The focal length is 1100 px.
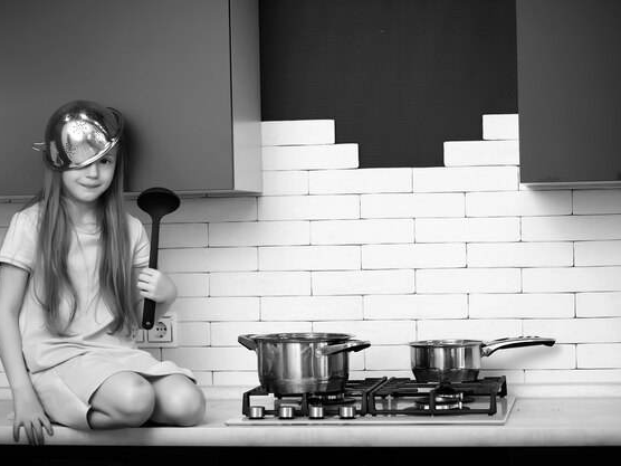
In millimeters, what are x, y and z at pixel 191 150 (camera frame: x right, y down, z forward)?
(-310, -215, 2882)

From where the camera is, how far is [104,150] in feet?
9.08

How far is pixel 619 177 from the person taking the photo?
2761 millimetres

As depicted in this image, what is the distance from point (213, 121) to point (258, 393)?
72 centimetres

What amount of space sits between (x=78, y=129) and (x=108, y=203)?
0.24 m

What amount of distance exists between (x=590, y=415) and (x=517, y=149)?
830mm

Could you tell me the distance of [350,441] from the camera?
2558 mm

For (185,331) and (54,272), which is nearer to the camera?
(54,272)

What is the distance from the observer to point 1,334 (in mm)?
2774

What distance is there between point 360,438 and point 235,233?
0.94m

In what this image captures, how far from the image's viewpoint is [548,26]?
9.11ft

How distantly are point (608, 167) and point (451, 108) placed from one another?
1.92ft

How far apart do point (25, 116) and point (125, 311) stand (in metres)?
0.58

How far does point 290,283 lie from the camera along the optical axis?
3274mm

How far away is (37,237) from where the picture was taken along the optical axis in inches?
111

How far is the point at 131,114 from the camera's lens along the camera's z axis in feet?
9.49

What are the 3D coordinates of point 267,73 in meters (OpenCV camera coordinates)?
(-0.13, -0.47, 3.27)

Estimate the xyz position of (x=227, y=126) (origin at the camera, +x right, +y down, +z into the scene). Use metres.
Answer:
(-0.22, -0.28, 2.88)

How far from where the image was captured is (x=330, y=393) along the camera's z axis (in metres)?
2.81
